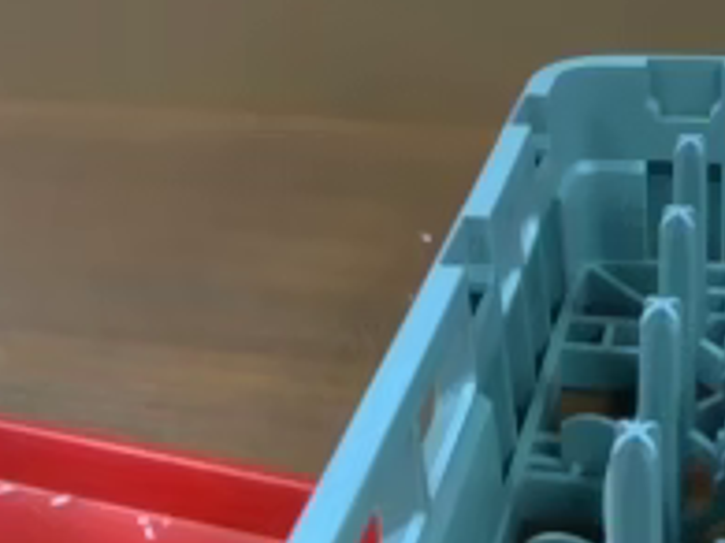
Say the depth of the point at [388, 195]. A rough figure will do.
59 cm
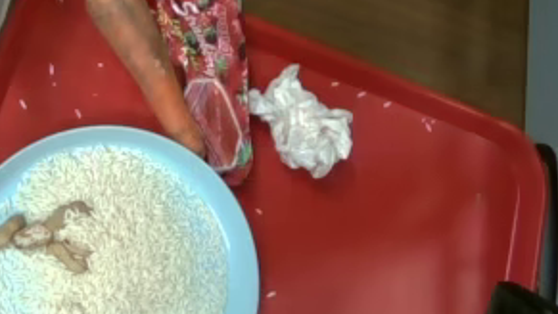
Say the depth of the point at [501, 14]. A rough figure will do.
53 cm
